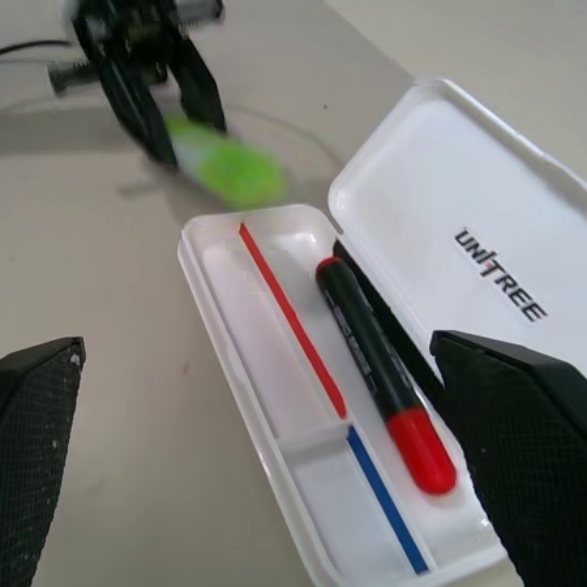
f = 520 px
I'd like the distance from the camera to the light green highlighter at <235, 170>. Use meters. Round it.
0.28 m
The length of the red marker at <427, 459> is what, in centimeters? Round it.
13 cm
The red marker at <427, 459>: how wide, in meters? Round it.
0.02 m
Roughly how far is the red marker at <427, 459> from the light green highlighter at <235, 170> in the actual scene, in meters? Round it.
0.17 m
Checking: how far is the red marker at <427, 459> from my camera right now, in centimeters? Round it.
21 cm
